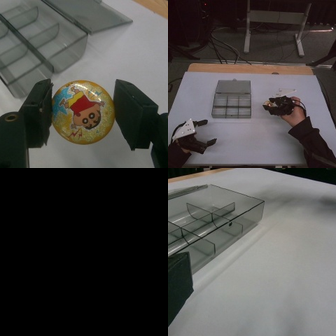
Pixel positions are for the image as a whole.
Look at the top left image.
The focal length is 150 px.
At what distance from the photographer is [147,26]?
294 millimetres

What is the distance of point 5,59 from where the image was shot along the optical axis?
22.0 centimetres

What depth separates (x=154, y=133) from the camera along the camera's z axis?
0.073 m

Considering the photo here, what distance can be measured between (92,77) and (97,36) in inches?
3.38

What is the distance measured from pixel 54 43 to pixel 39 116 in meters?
0.197

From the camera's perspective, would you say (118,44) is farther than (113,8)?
No

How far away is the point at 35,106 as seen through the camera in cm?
6.7

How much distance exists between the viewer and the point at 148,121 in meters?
0.072

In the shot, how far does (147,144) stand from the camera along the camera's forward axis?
0.247 feet

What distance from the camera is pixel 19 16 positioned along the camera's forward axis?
245 millimetres

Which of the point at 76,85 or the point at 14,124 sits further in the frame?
the point at 76,85

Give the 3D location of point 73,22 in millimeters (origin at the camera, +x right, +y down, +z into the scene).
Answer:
(-15, -88, 215)

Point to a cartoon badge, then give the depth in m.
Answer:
(82, 116), 0.086 m

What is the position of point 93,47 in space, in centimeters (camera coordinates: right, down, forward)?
(1.5, -6.0, 25.4)

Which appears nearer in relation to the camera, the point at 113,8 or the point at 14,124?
the point at 14,124

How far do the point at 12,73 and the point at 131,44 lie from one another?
7.82 inches

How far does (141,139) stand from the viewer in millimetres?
74

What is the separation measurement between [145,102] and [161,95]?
16.6cm
